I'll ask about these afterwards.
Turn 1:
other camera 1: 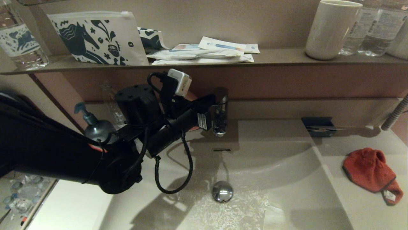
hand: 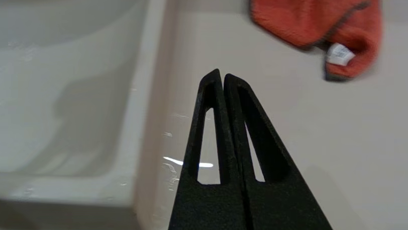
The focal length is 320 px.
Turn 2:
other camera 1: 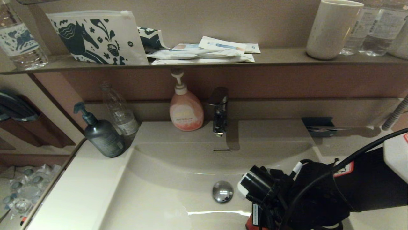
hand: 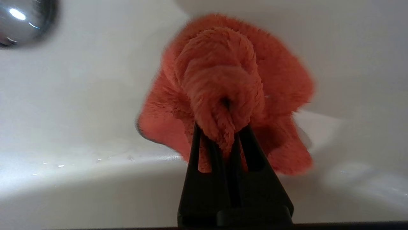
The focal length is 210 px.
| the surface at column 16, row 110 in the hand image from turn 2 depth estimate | 6.4 inches |
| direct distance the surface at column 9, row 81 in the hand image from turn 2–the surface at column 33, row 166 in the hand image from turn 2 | 3.3 inches |
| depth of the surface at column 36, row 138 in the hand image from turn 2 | 6.9 inches |
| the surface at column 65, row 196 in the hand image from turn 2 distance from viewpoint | 8.2 inches |
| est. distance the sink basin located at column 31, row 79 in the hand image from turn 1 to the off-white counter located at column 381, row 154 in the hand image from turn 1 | 13.3 inches |
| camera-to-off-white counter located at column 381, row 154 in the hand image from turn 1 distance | 10.0 inches |
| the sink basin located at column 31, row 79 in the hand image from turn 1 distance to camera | 13.2 inches |
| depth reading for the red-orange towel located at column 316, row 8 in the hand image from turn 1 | 11.4 inches |
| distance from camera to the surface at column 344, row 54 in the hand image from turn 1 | 11.3 inches |
